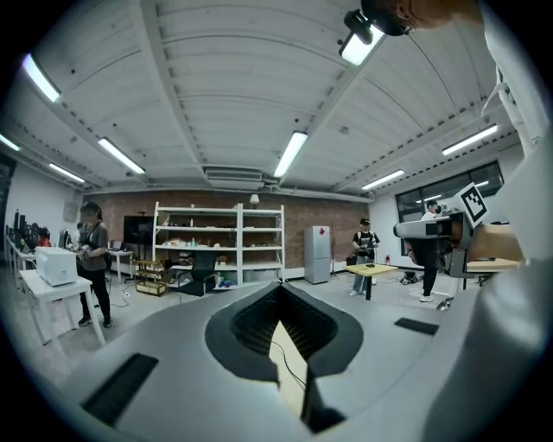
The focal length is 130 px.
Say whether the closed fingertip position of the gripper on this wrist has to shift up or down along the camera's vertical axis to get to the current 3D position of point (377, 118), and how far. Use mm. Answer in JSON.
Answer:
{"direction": "up", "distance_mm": 1523}

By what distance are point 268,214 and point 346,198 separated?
8.901ft

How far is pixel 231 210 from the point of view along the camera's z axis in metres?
2.711

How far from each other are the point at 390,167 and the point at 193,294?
4880 mm

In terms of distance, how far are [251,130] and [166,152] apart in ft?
5.873

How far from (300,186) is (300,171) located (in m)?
0.925

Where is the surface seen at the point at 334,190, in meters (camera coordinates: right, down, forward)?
(1.798, -0.907, 3.960)

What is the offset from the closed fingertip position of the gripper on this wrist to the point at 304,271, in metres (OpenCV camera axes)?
(0.727, 1.484, 3.446)

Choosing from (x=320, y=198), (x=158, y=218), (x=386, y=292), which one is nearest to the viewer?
(x=386, y=292)

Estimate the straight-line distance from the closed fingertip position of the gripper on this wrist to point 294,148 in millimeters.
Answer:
1929

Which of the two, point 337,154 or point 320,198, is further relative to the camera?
point 320,198

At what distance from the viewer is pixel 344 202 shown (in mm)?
4327

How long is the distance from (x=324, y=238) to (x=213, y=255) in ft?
8.472

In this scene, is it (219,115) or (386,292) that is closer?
(219,115)

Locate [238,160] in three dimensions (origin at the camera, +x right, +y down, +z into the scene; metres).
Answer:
(-0.871, -1.240, 2.559)

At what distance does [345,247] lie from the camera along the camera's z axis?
4.091m

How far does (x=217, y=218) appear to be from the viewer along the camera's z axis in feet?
10.293

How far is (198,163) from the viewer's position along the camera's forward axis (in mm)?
2177

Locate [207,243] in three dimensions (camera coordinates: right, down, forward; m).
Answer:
(-1.706, 0.593, 2.860)

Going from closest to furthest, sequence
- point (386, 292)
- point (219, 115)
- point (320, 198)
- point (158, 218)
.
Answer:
point (219, 115) → point (386, 292) → point (158, 218) → point (320, 198)

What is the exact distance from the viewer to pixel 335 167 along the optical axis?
286.3cm

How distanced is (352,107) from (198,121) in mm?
2141

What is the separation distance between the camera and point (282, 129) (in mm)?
1773

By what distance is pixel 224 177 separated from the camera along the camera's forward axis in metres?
2.614

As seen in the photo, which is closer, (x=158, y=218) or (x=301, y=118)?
(x=301, y=118)

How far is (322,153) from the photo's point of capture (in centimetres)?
236.6

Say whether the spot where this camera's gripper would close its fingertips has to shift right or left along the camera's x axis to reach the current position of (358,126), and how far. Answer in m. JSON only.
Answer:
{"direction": "right", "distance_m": 1.216}
